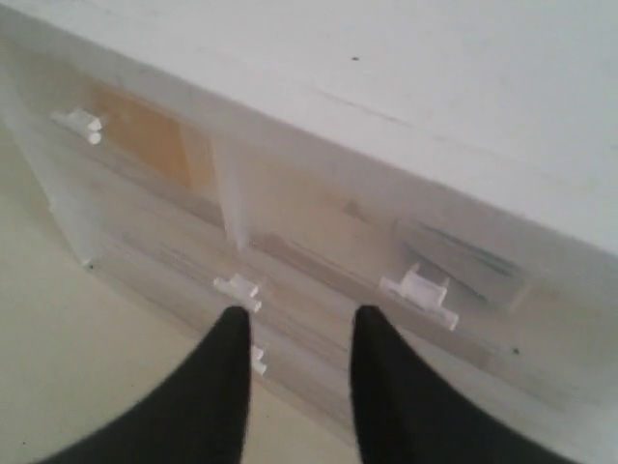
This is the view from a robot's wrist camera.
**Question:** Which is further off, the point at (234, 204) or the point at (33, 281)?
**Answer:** the point at (33, 281)

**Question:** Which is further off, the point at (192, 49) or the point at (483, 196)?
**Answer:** the point at (192, 49)

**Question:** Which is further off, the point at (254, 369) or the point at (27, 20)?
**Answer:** the point at (254, 369)

